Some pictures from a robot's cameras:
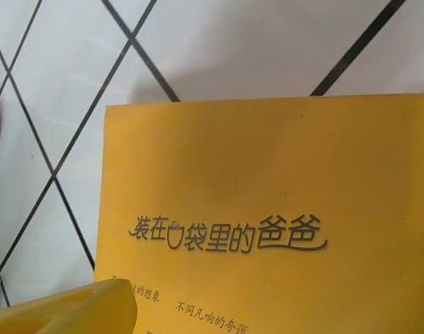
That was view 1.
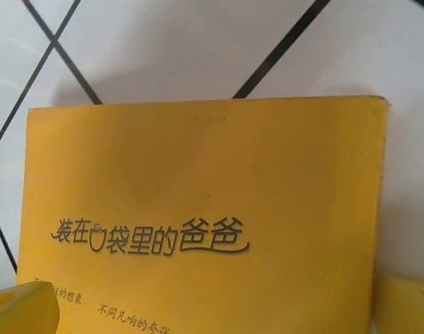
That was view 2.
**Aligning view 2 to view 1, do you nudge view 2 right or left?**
right

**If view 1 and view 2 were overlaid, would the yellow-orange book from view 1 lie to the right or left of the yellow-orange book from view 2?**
right

